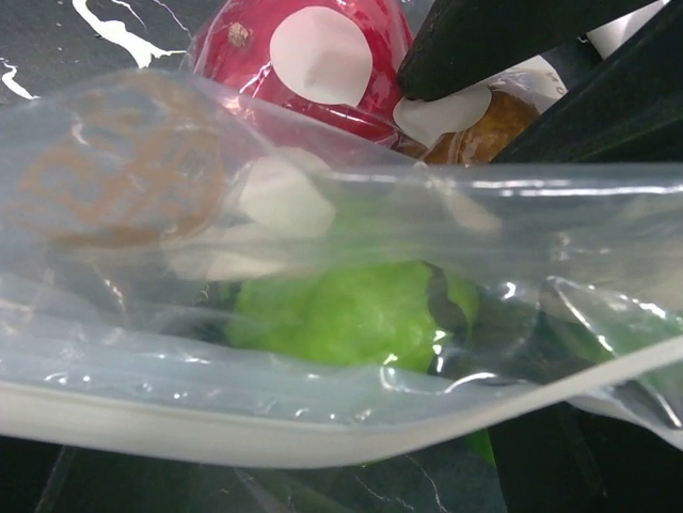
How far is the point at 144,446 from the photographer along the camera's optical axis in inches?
2.52

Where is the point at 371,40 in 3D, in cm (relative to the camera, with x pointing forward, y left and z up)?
(12.5, -0.8, 5.9)

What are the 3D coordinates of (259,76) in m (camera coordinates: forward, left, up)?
(0.115, 0.020, 0.045)

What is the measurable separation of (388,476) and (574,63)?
0.853ft

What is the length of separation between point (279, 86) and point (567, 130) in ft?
0.223

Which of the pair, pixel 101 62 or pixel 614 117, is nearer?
pixel 614 117

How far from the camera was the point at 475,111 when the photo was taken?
128 mm

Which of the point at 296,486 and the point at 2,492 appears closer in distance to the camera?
the point at 2,492

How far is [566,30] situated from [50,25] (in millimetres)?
165

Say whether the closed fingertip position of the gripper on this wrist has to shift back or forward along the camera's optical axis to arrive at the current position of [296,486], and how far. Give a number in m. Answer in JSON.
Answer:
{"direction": "forward", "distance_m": 0.029}

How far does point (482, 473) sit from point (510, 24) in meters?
0.104

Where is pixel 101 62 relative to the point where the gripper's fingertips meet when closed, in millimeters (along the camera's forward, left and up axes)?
(16, 87, 88)

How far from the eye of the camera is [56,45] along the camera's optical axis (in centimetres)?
16.0

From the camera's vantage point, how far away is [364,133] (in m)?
0.122

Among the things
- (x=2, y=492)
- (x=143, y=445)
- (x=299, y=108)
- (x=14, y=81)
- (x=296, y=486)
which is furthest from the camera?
(x=296, y=486)

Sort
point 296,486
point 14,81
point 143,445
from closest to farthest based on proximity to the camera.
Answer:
point 143,445
point 14,81
point 296,486

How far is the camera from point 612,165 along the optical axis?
7.6 centimetres

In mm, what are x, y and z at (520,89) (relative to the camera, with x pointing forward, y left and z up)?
(136, -54, 50)

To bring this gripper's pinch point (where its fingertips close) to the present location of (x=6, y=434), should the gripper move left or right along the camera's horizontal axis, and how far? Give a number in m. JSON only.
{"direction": "left", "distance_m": 0.033}

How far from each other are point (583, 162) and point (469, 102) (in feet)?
0.193

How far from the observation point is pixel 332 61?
0.119 meters

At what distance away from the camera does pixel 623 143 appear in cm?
7.1

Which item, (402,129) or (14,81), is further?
(14,81)

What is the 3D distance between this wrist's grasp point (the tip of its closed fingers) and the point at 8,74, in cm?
13.6

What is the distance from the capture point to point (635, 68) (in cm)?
6.7

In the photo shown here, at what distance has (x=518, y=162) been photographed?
0.088 m

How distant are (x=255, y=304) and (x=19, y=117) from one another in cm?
11.8
